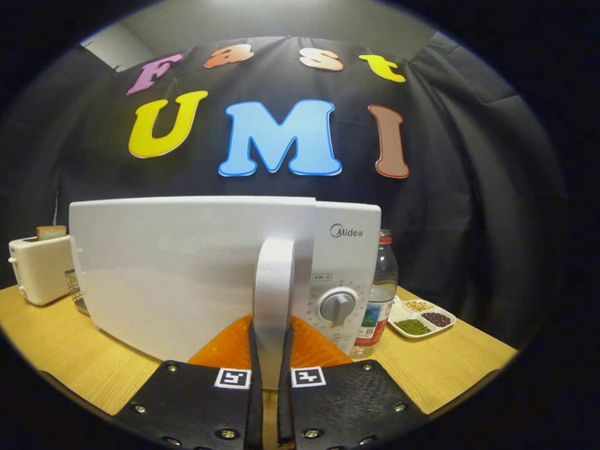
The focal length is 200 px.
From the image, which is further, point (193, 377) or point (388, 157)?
point (388, 157)

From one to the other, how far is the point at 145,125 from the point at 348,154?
70.8 centimetres

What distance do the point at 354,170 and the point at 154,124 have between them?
0.70 m

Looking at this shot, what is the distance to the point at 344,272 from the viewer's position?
0.615ft

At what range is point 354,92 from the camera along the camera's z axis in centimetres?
56.8

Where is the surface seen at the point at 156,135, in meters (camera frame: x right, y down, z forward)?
(-0.466, -0.359, 0.502)

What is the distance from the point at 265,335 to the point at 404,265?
0.65 metres

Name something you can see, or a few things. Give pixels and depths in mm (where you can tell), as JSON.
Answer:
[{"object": "white toaster", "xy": [40, 268]}, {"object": "wooden table", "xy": [52, 344]}, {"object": "plastic bottle", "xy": [380, 288], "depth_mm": 229}, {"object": "white microwave", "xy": [346, 263], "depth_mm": 187}, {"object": "metal basket", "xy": [76, 291]}]

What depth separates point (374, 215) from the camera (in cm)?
18.6

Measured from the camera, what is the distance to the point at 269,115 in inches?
21.07

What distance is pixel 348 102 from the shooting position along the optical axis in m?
0.56

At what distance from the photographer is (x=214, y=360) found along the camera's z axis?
6.9 centimetres

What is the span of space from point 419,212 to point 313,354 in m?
0.68

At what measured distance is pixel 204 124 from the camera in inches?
20.64

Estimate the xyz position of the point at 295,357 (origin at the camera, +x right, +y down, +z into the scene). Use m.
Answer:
(0.001, 0.074, 0.081)

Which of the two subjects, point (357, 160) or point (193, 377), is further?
point (357, 160)

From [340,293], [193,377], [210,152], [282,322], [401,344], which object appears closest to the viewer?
[193,377]

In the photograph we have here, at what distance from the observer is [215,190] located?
0.53 metres
